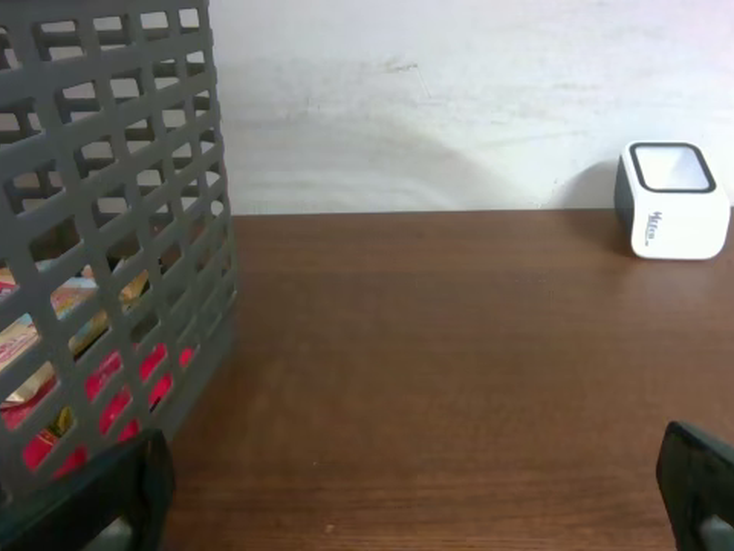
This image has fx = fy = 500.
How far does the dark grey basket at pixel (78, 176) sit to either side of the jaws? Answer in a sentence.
It comes to 5.2 inches to the left.
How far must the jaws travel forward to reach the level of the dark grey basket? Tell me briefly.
About 4.6 inches.
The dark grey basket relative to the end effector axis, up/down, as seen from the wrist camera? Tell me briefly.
Approximately 0.9 inches up.
